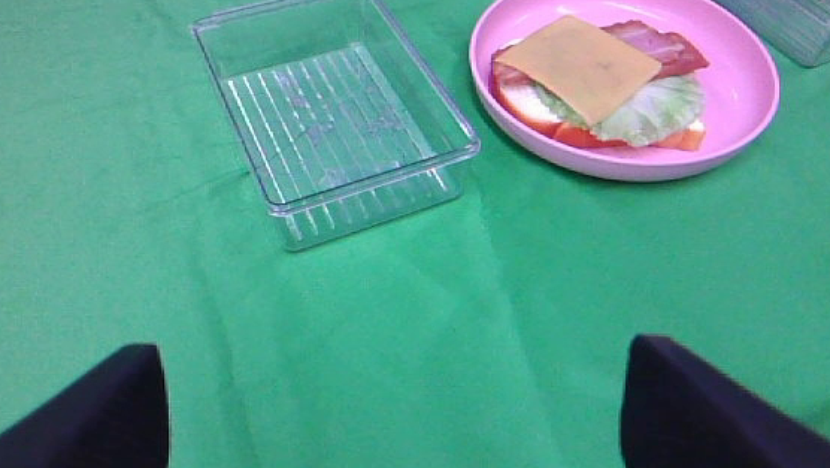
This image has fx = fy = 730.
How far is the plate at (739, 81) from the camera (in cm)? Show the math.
Real span ≈ 20.7 cm
Edges: (471, 46), (777, 107)
Apparent span = √((777 − 471)² + (107 − 46)²) = 312 px
Distance = focal length × real span / apparent span = 730 × 20.7 / 312 = 48.4 cm
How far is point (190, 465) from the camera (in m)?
0.360
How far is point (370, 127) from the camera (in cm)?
51.5
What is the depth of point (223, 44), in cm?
53.6
